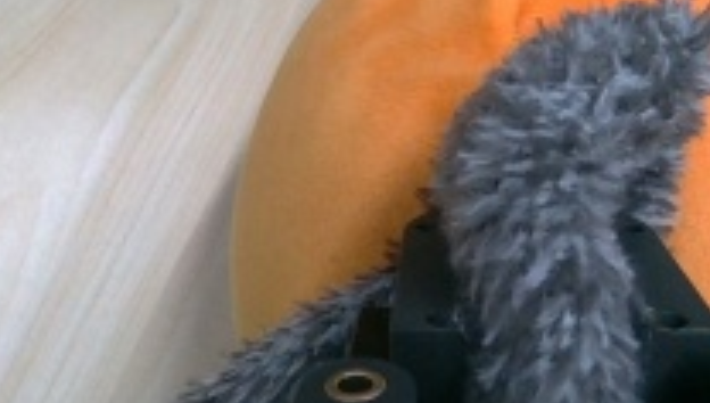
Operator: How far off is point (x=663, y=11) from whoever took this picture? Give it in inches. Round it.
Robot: It's roughly 4 in from the lens.
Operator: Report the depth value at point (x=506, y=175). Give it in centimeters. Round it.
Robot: Roughly 8 cm from the viewpoint.
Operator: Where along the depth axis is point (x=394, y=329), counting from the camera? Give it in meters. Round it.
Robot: The depth is 0.08 m.
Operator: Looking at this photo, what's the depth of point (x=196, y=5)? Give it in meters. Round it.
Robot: Depth: 0.24 m.
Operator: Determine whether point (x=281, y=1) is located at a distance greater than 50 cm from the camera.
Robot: no
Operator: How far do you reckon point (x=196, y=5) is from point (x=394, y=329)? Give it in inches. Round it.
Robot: approx 7 in
